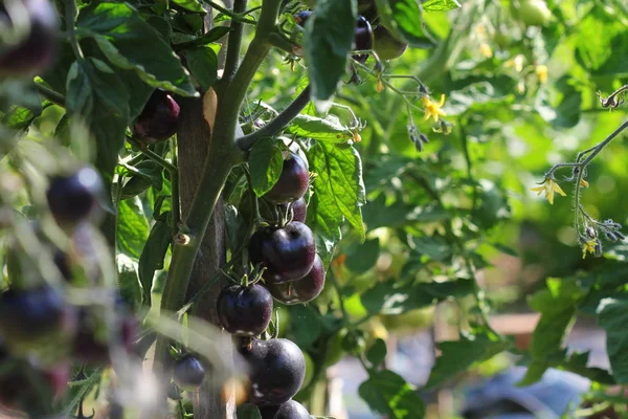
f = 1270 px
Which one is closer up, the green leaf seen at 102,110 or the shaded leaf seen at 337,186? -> The green leaf
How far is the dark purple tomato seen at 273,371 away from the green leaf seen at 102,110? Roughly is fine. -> 0.26 m
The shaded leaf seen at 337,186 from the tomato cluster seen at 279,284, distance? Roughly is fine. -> 0.09 m
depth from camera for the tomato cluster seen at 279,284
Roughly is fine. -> 0.95 m
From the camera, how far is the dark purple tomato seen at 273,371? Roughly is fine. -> 0.95 m
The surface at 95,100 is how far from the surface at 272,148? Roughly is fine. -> 0.14 m
